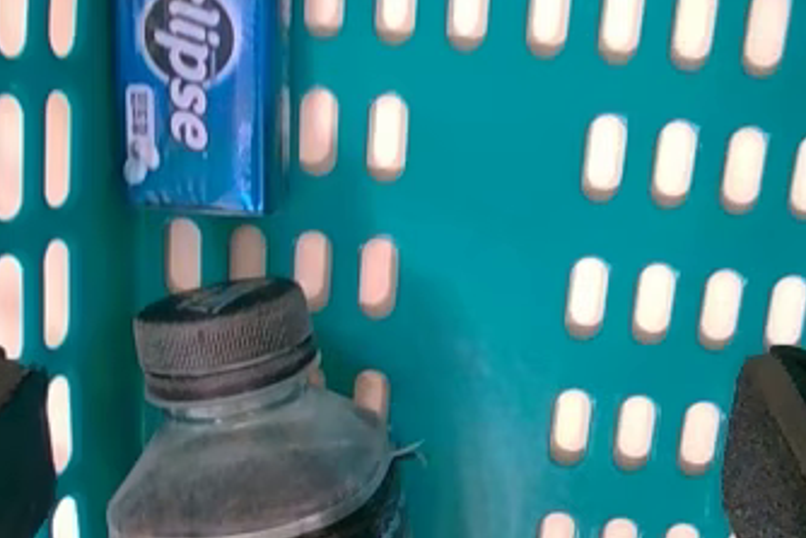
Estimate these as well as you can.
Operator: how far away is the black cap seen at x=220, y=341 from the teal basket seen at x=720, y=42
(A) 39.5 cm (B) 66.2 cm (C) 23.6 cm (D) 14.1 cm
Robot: D
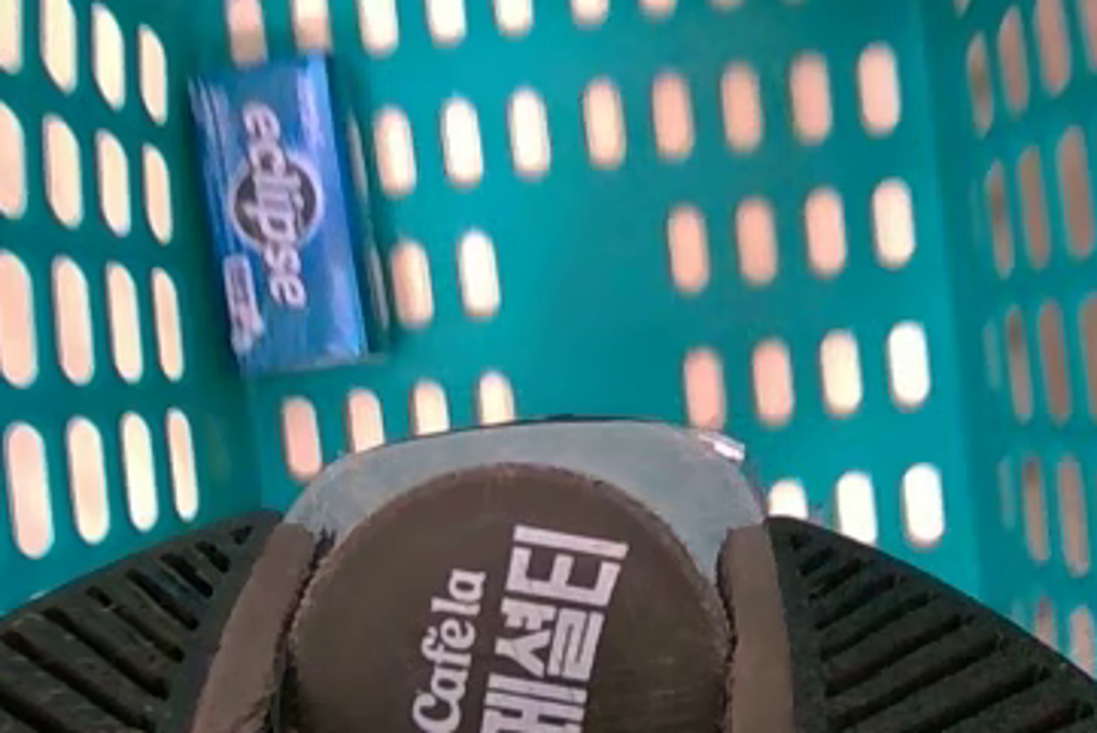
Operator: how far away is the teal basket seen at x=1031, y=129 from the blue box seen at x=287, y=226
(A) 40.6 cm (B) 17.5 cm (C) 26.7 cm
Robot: B
